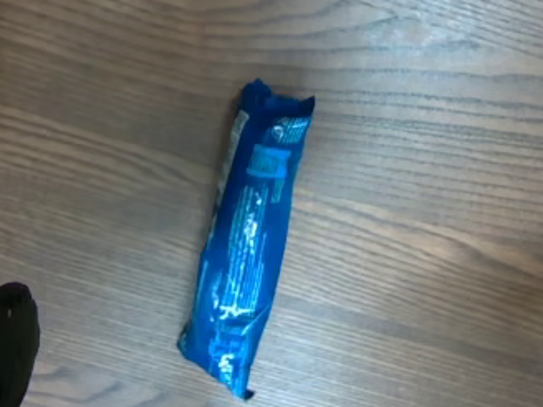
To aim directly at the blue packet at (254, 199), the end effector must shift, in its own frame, down.
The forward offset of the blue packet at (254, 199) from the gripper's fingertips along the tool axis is 7 in.
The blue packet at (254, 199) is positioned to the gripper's left.
